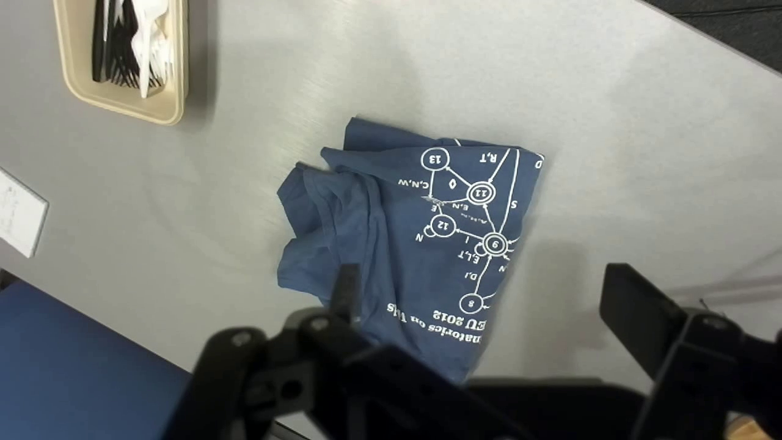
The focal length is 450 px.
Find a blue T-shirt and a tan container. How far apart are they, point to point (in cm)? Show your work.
Blue T-shirt: at (413, 208), depth: about 49.2 cm
Tan container: at (159, 109), depth: about 51.3 cm
Offset in the image plane: about 31.2 cm
Depth offset = 51.3 - 49.2 = 2.1 cm
Total distance = sqrt(offset in the image plane^2 + depth offset^2) = sqrt(31.2^2 + 2.1^2) = 31.3 cm
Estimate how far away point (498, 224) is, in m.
0.476
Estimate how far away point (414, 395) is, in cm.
8.4
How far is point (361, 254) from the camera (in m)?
0.530
